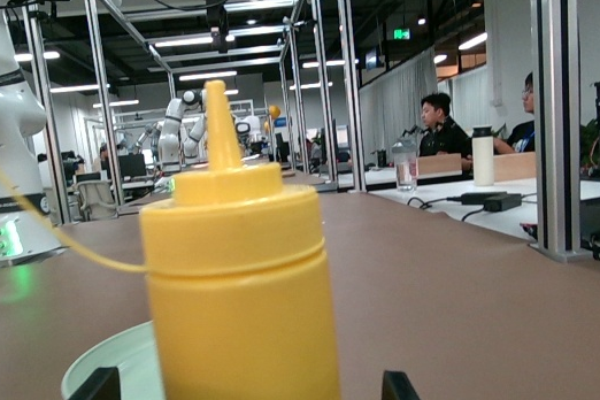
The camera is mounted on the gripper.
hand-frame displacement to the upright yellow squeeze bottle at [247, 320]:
left: 0.00 meters; up: 0.03 meters; back: 0.03 meters
